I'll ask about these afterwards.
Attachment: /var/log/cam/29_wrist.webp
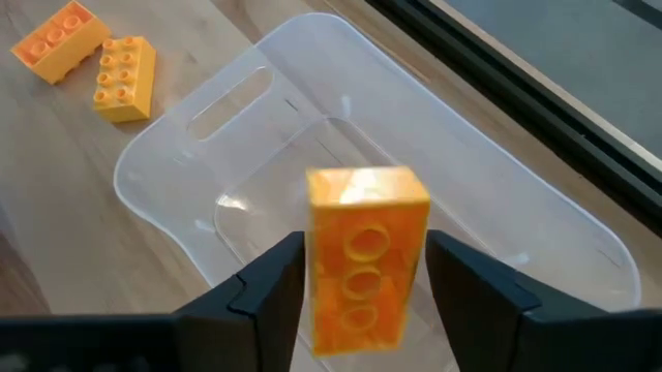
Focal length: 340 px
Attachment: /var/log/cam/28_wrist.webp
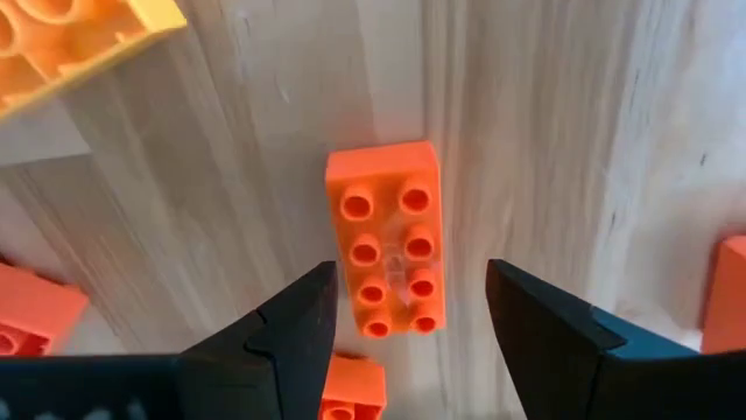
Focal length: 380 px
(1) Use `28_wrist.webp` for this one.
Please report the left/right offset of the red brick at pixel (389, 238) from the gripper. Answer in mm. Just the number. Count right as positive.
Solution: -7
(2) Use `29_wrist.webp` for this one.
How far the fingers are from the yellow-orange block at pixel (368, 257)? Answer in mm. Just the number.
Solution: 15
